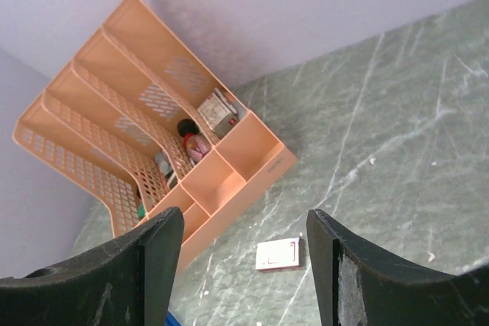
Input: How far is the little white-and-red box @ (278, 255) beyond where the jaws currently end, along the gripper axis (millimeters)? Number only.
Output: 117
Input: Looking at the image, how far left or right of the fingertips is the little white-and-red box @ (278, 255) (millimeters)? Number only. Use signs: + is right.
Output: 34
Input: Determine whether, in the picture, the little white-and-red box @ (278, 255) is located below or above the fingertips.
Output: below
